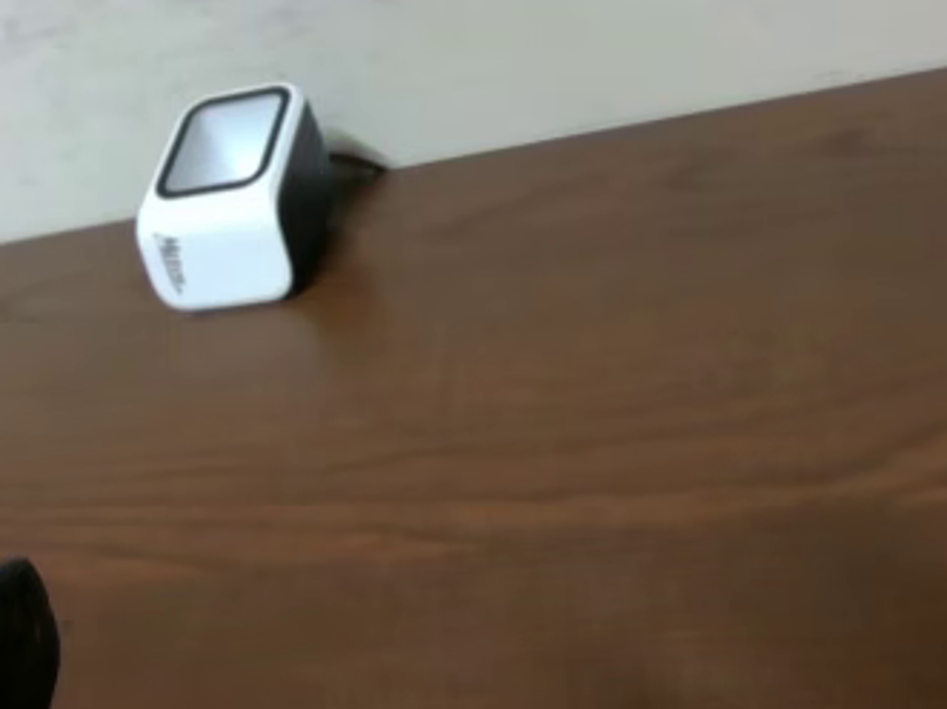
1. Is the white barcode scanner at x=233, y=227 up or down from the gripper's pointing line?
Down.
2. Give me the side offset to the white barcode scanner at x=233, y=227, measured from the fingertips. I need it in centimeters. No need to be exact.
15 centimeters left.
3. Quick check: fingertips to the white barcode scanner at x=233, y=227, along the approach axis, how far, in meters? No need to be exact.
0.39 meters.
